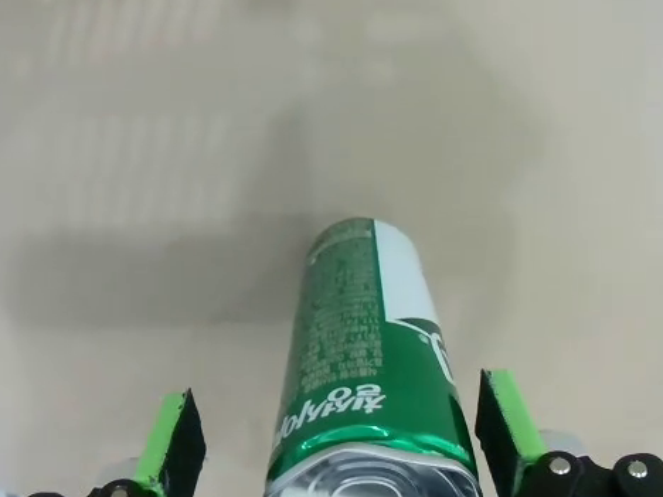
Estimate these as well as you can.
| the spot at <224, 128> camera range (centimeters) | 20.6 |
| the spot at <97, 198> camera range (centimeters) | 21.7 |
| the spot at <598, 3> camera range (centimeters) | 18.4 |
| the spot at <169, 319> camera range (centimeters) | 24.2 |
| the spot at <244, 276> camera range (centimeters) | 23.3 |
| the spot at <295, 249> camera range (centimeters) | 22.8 |
